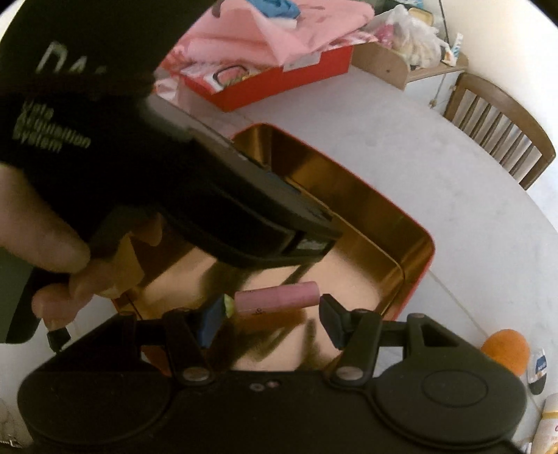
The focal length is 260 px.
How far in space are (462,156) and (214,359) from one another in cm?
42.0

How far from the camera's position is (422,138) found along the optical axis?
0.321 meters

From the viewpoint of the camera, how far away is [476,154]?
0.317m

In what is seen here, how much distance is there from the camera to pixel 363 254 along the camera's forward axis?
0.706ft

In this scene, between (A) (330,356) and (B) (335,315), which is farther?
(A) (330,356)

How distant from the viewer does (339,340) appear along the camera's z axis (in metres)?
0.101

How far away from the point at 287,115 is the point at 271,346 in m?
0.288

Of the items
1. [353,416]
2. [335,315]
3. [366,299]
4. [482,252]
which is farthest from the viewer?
[482,252]

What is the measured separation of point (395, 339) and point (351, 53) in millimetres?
490

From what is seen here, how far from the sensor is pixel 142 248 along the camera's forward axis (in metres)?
0.203

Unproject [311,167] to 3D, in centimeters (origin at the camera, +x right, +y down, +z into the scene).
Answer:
(3.1, -6.2, 21.7)

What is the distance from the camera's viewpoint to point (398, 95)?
1.274ft

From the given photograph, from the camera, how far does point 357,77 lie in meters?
0.411

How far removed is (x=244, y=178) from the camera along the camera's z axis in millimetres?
55

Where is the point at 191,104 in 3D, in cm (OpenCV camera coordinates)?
(-12.6, -20.1, 33.9)

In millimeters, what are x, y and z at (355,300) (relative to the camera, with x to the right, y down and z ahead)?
(64, 49, 197)

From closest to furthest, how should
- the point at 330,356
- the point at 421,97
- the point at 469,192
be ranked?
the point at 330,356
the point at 469,192
the point at 421,97

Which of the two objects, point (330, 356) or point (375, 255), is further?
point (375, 255)

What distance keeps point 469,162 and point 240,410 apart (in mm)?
427

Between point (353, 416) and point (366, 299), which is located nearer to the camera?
point (353, 416)

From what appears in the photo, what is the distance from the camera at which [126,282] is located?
10.1 cm

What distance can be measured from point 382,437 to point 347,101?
421mm

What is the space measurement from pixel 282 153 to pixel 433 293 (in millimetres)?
191
